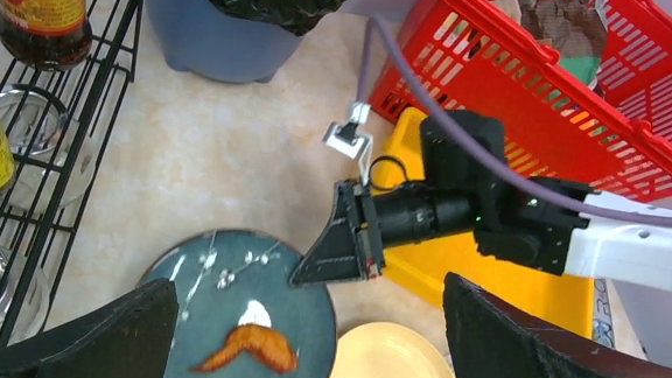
From fingertips to the red-lidded jar at x=43, y=26, what's the distance? A rough figure will do. Answer in a sentence.
Measured from the fingertips, the red-lidded jar at x=43, y=26 is 300 mm away.

Ignoring left-right and up-down, how far ahead of the fingers along the gripper's axis is the plate at x=230, y=274? A rough figure will do. Answer in a sentence.
Depth-wise, along the approach, the plate at x=230, y=274 lies in front of the fingers by 189 mm.

Left or right: where is the plate at x=230, y=274 relative to the jaws? Answer in a sentence.
Aligning the TCP with the plate at x=230, y=274 requires a shift to the left.

